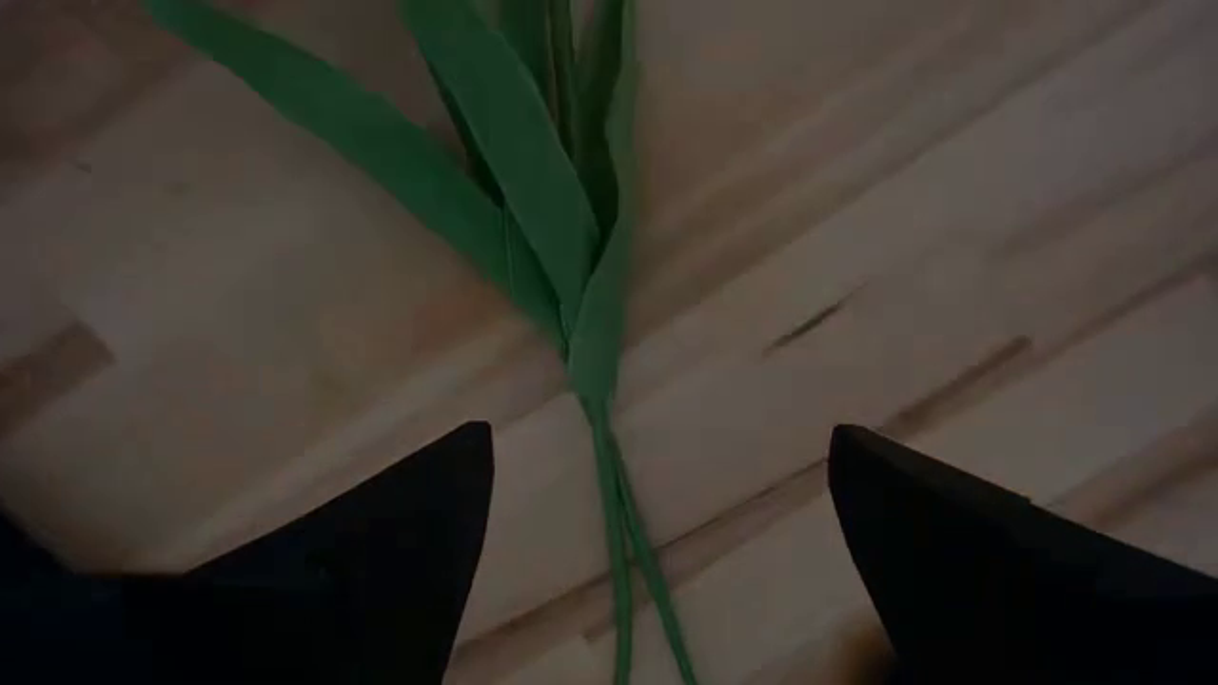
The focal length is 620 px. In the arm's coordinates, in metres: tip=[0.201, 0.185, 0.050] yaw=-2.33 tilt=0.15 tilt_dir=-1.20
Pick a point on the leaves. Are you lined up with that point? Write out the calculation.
Leaves: pixel (507, 179)
Spot straight below the gripper: (638, 375)
Offset right in the picture ~ -0.031 m
Offset up in the picture ~ 0.050 m
Picture right, in the arm's axes = (cos(yaw), sin(yaw)) = (cos(-2.33), sin(-2.33)) = (-0.688, -0.725)
Picture up, in the arm's axes = (-sin(yaw), cos(yaw)) = (0.725, -0.688)
Move = offset right * picture right + offset up * picture up = -0.031 * (-0.688, -0.725) + 0.050 * (0.725, -0.688) = (0.058, -0.012) m
Target = tip + move = (0.201, 0.185) + (0.058, -0.012) = (0.259, 0.173) m
Length of the move = sqrt(0.058**2 + (-0.012)**2) = 0.059 m
Lined up (within 0.02 m)? 0.059 >= 0.02, so no
